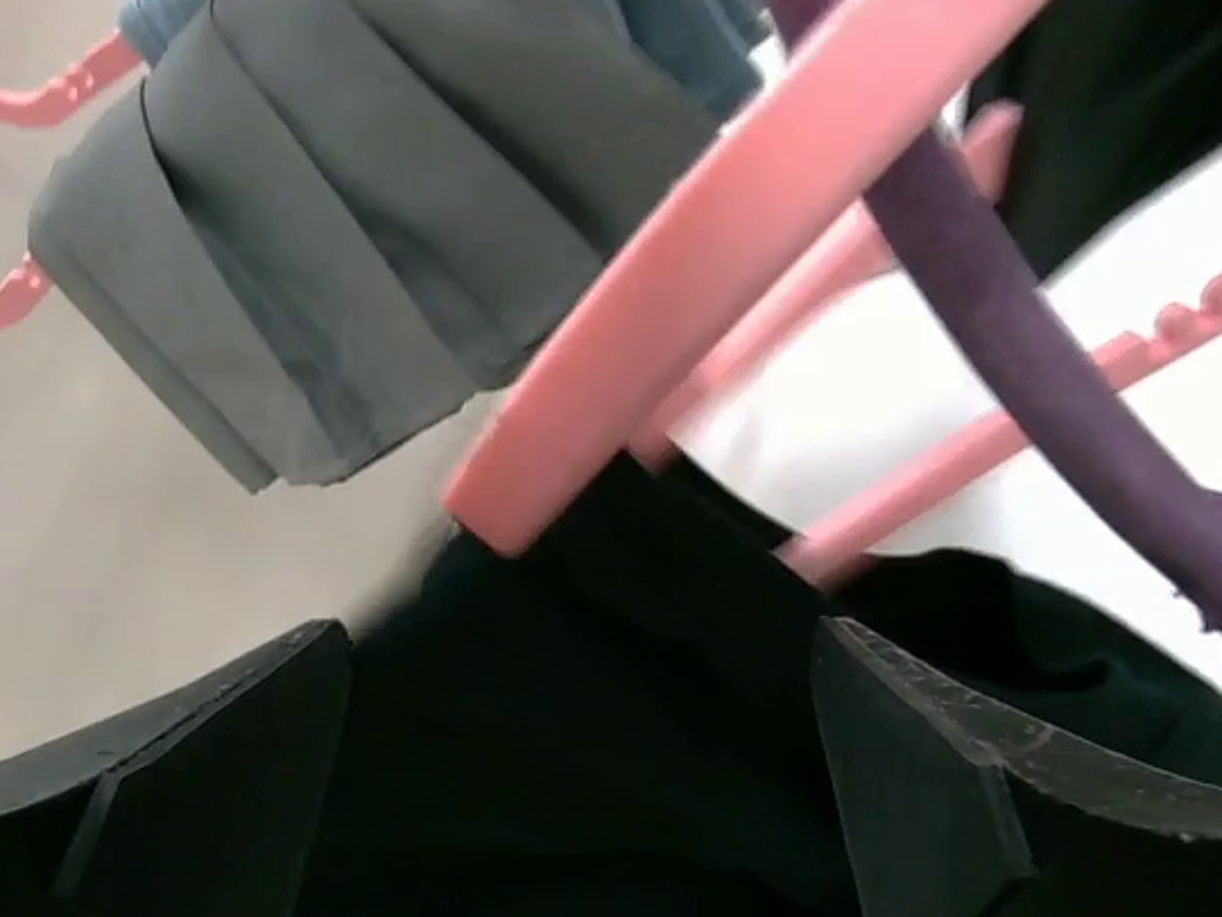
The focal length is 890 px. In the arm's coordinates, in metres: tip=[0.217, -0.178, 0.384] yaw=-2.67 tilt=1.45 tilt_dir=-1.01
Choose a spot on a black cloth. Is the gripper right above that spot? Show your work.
Black cloth: at (1132, 80)
Where the gripper would land: (1087, 902)
Error right in the image ≈ 0.109 m
Error up in the image ≈ 0.098 m
Image right, in the arm's axes = (cos(yaw), sin(yaw)) = (cos(-2.67), sin(-2.67)) = (-0.891, -0.454)
Image up, in the arm's axes = (-sin(yaw), cos(yaw)) = (0.454, -0.891)
Move = error right × image right + error up × image up = 0.109 × (-0.891, -0.454) + 0.098 × (0.454, -0.891) = (-0.053, -0.137) m
Target = tip + move = (0.217, -0.178) + (-0.053, -0.137) = (0.164, -0.315) m
Length of the move = √((-0.053)² + (-0.137)²) = 0.147 m
Lined up (within 0.02 m)? 0.147 ≥ 0.02, so no
